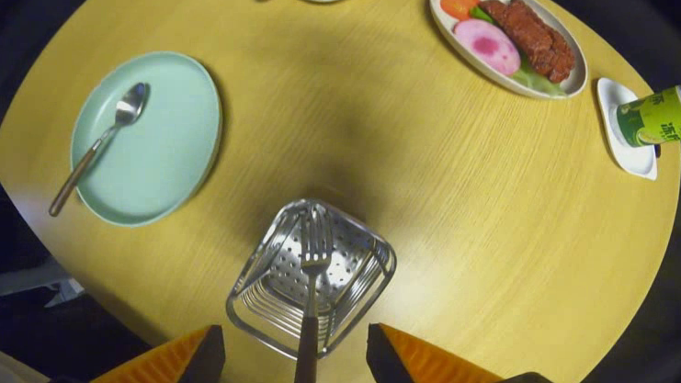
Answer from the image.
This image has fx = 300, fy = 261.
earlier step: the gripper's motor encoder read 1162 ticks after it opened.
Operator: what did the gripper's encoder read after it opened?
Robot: 1162 ticks
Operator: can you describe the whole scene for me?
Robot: it's a view down onto a round, light wood-look table with a pale teal plate and spoon on the left and a metal basket with a fork in the lower middle. toward the upper right there's a dish of colorful food items, and a green cup lies on its side by a small white dish. two orange and black gripper fingers show at the bottom edge.
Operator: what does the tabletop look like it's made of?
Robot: it looks like light yellowish wood or a wood-grain laminate.
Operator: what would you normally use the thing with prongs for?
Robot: it's a fork, so it's normally used for picking up and eating food.
Operator: Range to the round wooden table at (439, 222)? Roughly is fine. Spell it out.
Robot: Twenty-five centimetres
